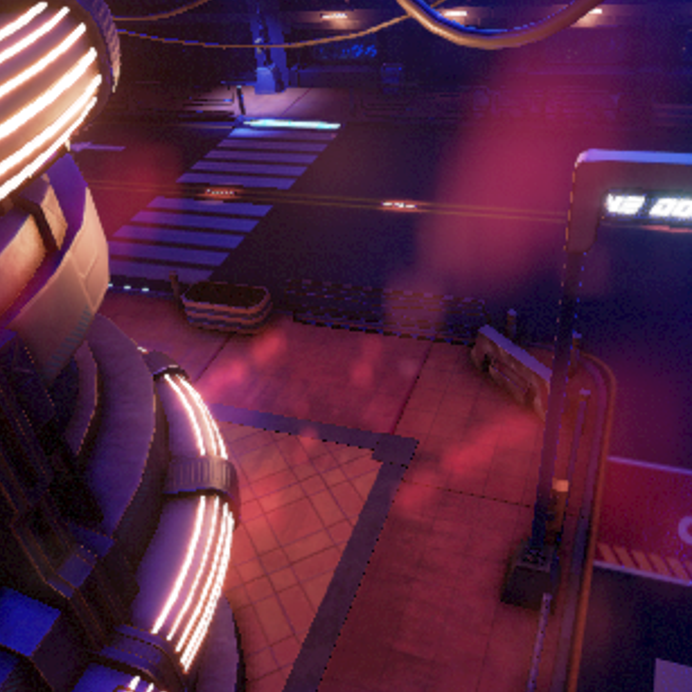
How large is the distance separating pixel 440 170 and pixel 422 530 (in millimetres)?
15911

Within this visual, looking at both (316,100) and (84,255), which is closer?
(84,255)

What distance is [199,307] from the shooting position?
18.2 metres

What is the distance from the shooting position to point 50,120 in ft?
14.1

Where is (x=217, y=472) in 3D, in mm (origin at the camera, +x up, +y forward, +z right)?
(-1407, 7757, -1414)

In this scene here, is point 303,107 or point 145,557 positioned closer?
point 145,557

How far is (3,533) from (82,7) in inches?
143

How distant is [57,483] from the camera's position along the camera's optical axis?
618cm

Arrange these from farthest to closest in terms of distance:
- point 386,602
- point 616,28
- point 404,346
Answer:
point 616,28 > point 404,346 > point 386,602

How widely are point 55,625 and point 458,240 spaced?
1771 cm

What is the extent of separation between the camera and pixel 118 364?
8.38 metres

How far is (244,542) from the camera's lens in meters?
12.9

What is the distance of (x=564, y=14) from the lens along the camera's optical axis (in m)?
8.48

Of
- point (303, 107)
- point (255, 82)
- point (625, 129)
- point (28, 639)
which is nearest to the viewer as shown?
point (28, 639)

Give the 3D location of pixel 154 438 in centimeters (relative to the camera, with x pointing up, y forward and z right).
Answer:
(-100, 746, -202)

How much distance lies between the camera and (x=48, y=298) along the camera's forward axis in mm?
5437

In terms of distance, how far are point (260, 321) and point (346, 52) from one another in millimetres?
19257

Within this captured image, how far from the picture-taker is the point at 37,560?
5.29 m

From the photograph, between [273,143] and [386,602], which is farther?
[273,143]

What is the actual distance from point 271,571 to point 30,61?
9.87 metres

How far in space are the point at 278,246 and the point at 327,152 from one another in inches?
280

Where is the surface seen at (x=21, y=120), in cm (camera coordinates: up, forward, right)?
(120, 400, -177)

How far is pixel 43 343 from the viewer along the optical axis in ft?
17.7
